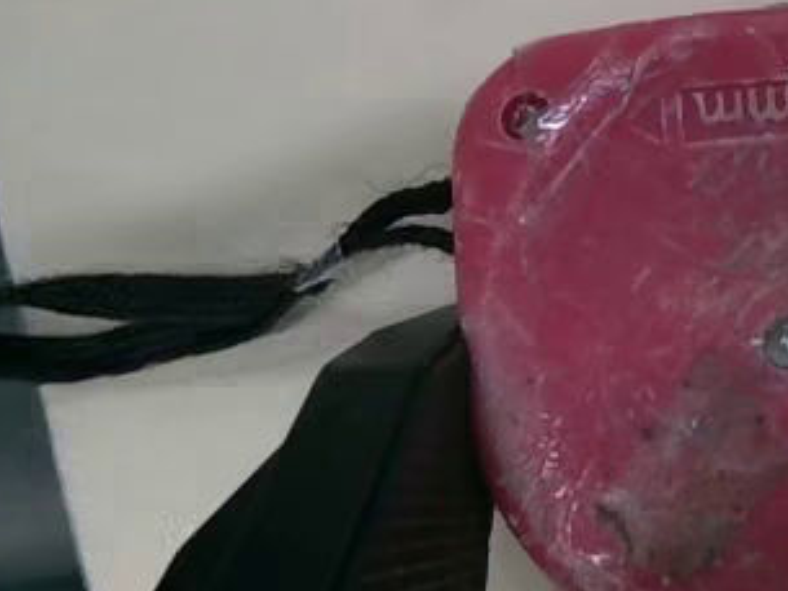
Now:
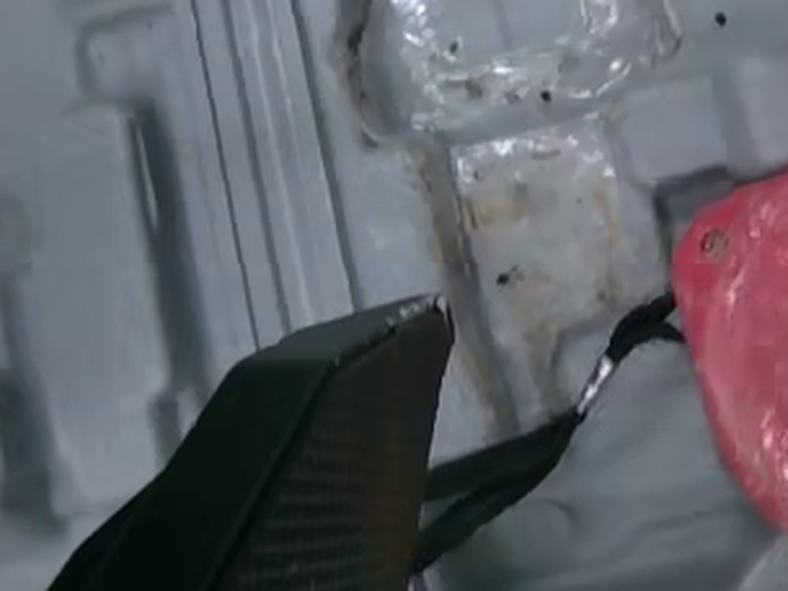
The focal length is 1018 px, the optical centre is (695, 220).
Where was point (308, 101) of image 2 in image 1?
out of view
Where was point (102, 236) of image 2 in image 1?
out of view
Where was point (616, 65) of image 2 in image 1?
out of view
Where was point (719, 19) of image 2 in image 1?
out of view
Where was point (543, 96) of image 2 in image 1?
out of view
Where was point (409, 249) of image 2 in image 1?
out of view
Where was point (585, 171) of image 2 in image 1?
out of view
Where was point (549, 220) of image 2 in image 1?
out of view
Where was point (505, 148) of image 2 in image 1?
out of view
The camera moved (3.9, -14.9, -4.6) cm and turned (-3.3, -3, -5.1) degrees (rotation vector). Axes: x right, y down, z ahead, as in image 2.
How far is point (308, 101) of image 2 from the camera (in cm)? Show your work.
Match in image 1: out of view, so can't triangulate
Depth by eye ≈ 16.6 cm
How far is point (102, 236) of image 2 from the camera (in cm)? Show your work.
Match in image 1: out of view, so can't triangulate
Depth by eye ≈ 16.6 cm
